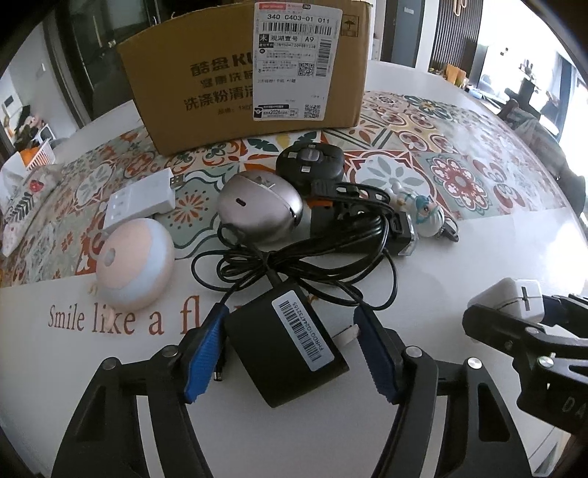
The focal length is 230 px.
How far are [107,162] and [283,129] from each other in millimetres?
278

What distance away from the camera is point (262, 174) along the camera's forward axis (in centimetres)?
15.0

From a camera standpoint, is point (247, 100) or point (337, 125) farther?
point (337, 125)

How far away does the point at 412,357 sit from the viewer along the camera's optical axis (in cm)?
6.8

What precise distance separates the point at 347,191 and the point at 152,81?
0.20 m

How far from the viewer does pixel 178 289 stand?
141 mm

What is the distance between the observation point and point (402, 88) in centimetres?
33.3

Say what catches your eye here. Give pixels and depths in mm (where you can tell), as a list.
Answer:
- silver oval case (259, 207): 136 mm
- flat black plastic power adapter (284, 343): 93 mm
- white tabletop (67, 361)
- cardboard box (242, 77): 156 mm

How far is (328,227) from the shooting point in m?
0.13

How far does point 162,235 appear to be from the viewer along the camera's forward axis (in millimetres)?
136

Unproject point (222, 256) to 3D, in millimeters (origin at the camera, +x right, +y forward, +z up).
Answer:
(-48, 152, -4)

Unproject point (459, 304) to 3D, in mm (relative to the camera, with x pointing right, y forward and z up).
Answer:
(119, 125, -38)

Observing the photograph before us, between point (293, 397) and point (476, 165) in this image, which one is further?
point (476, 165)

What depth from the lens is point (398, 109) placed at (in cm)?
27.0

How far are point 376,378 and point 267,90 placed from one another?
0.760ft

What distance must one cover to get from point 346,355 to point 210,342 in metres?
0.07

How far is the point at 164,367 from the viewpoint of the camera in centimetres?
6.3

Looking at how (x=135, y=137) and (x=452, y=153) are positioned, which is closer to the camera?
(x=452, y=153)
